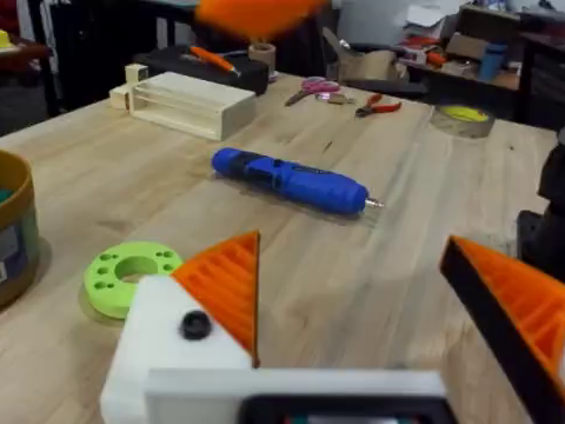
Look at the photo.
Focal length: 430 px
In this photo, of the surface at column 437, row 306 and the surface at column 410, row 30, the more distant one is the surface at column 410, row 30.
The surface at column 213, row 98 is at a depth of 68.6 cm.
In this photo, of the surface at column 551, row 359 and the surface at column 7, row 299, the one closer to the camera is the surface at column 551, row 359.
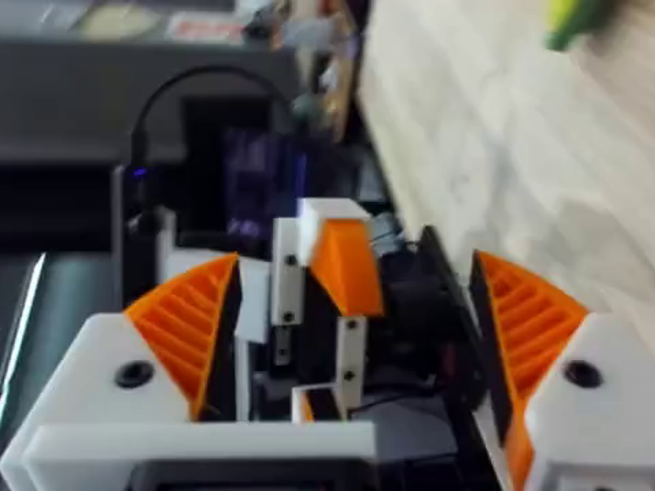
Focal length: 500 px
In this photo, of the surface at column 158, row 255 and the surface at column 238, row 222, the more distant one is the surface at column 238, row 222.
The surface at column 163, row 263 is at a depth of 38.1 cm.
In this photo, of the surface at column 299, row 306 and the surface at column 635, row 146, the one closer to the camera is the surface at column 635, row 146.
